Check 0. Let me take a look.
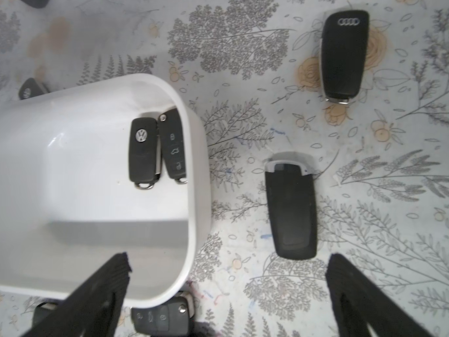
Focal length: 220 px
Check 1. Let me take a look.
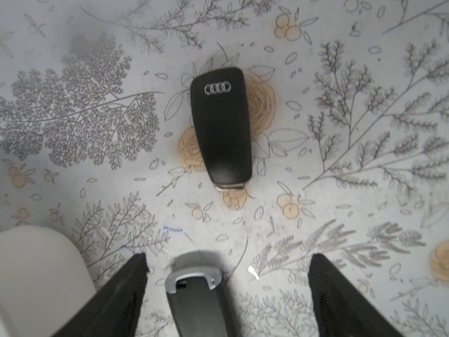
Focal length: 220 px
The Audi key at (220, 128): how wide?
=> Approx. 33 millimetres.
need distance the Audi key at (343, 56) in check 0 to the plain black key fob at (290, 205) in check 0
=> Approx. 120 millimetres.
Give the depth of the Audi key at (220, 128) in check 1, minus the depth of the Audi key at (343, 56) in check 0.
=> -47 millimetres.
